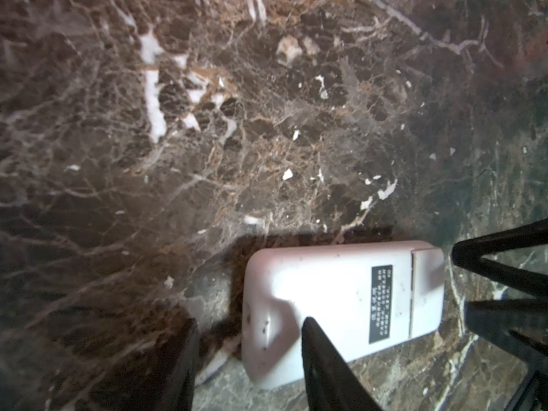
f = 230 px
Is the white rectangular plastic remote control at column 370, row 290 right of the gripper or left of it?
Right, I think.
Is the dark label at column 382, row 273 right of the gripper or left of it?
Right, I think.
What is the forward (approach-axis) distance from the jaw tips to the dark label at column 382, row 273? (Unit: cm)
3.0 centimetres in the pointing direction.
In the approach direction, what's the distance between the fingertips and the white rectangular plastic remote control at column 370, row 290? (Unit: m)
Looks like 0.024 metres.
